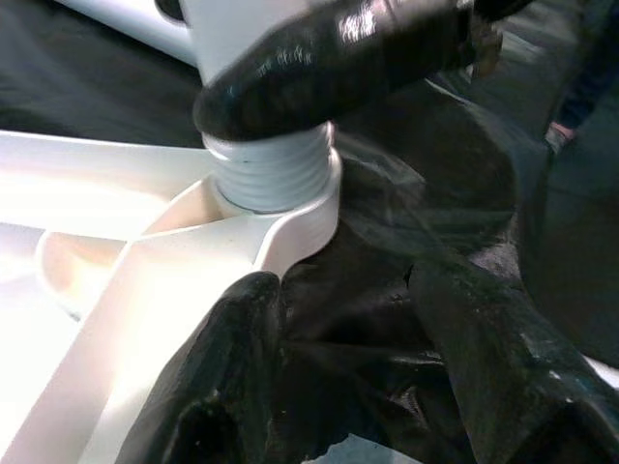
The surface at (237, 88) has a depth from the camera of 3.9 inches.
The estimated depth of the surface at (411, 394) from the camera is 5.2 inches.
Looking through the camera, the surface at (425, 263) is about 3.7 inches away.
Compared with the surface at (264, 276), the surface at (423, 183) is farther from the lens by 2.7 inches.
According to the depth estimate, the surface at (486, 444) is 2.7 inches from the camera.
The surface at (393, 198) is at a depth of 6.9 inches.
